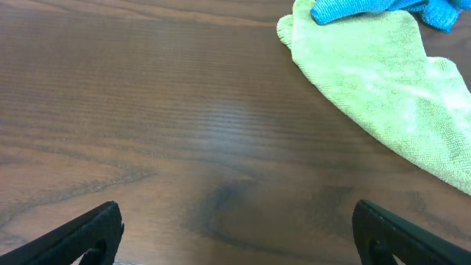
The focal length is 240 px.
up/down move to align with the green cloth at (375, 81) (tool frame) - 2.2 centimetres up
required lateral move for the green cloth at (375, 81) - right
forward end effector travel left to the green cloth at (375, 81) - 15.1 centimetres
